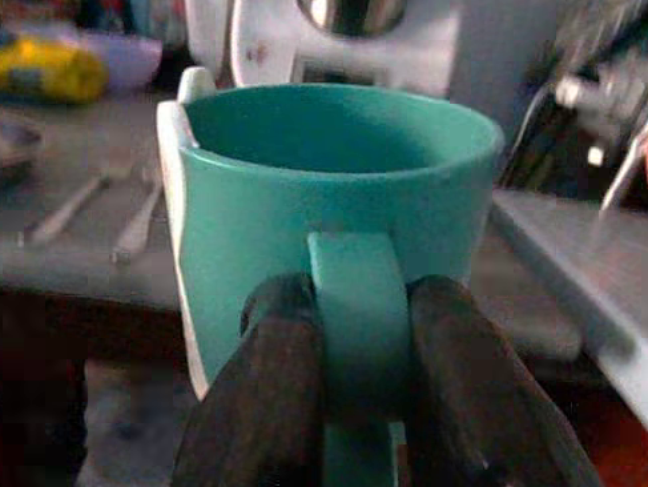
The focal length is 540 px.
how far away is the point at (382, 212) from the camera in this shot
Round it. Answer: roughly 9 centimeters
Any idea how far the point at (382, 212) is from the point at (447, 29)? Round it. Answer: roughly 70 centimeters
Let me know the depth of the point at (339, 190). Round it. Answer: roughly 9 centimeters
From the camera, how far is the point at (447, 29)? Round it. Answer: roughly 72 centimeters
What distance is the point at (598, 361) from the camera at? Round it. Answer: roughly 40 centimeters
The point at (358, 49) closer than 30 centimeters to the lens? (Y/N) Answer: N
